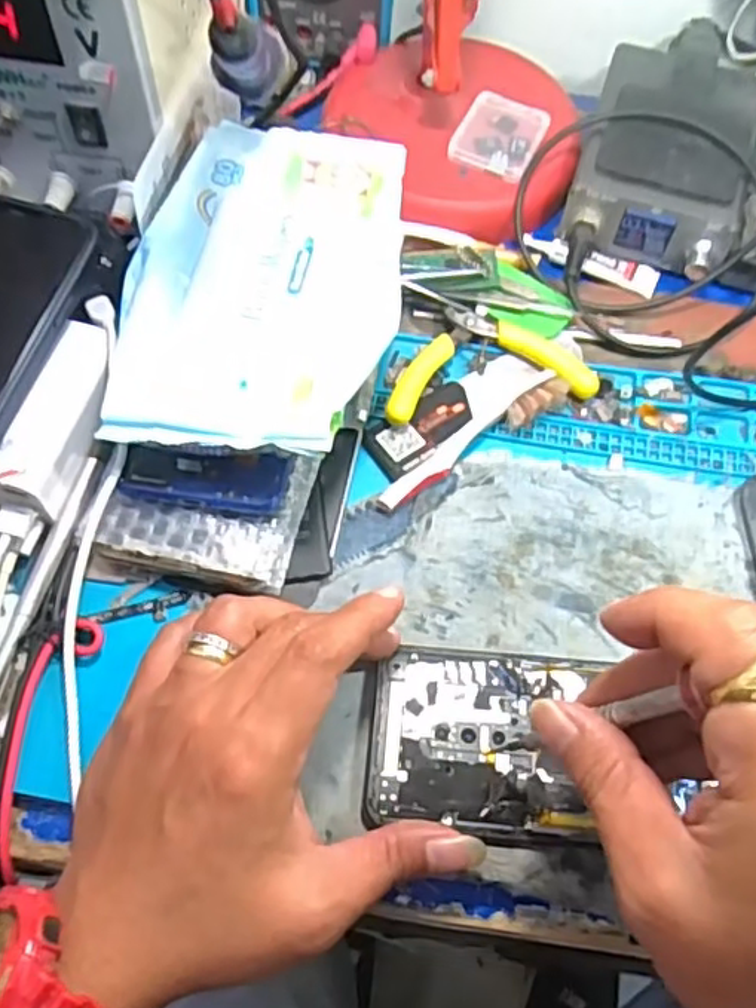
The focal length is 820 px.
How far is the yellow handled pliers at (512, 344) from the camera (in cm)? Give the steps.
Edges: (384, 410), (600, 381)
Physical span parallel to the image plane ≈ 10.6 cm
Span in pixels = √((600 − 384)² + (410 − 381)²) = 218 px
Depth = focal length × physical span ÷ span in pixels = 820 × 10.6 ÷ 218 = 39.9 cm
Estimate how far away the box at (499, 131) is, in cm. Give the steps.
Edges: (459, 122), (536, 151)
Physical span parallel to the image plane ≈ 4.5 cm
Span in pixels = √((536 − 459)² + (151 − 122)²) = 82 px
Depth = focal length × physical span ÷ span in pixels = 820 × 4.5 ÷ 82 = 45.0 cm
